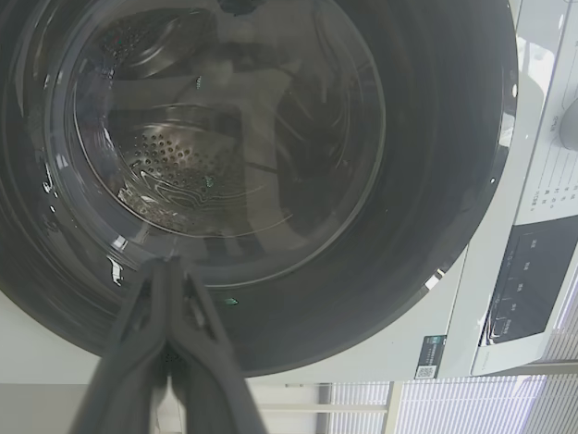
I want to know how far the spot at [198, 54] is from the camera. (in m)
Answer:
0.372 m
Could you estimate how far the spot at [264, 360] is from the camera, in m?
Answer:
0.453 m
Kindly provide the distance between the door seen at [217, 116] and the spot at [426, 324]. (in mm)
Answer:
299 mm
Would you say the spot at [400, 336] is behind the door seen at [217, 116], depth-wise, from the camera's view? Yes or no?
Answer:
yes
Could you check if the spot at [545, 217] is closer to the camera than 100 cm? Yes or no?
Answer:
yes
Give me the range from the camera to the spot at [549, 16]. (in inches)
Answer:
14.4 in
